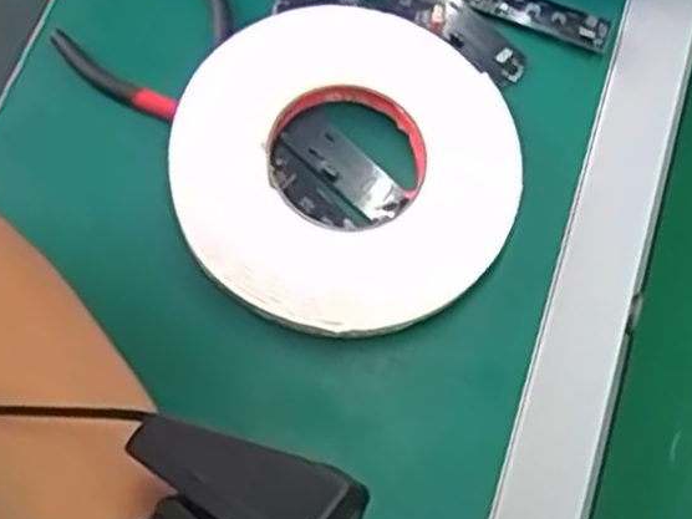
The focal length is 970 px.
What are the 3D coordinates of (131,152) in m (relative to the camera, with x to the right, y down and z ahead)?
(-0.109, -0.055, 0.511)

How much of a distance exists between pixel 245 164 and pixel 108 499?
19.6 centimetres

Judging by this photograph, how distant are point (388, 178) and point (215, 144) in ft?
0.289

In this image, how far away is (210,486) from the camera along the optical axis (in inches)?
11.38

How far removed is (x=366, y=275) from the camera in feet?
1.516

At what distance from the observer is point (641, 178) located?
50.2cm

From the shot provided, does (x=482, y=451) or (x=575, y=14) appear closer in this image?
(x=482, y=451)

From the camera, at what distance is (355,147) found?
504mm

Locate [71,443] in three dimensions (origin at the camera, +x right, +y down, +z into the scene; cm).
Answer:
(-9.1, 6.2, 33.9)

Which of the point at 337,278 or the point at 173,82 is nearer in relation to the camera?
the point at 337,278

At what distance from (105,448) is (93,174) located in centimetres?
21.5

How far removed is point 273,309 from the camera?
455 millimetres

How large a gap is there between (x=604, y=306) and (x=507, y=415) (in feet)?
0.254

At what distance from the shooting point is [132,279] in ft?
1.654

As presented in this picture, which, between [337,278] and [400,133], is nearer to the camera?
[337,278]

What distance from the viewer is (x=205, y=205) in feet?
1.539

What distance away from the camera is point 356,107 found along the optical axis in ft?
1.678

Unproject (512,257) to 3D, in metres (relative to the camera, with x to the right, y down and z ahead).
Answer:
(0.086, -0.001, 0.499)

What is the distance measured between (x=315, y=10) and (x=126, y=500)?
28.1 cm

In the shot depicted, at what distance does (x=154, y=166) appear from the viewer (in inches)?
19.99

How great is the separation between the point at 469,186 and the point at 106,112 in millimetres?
192
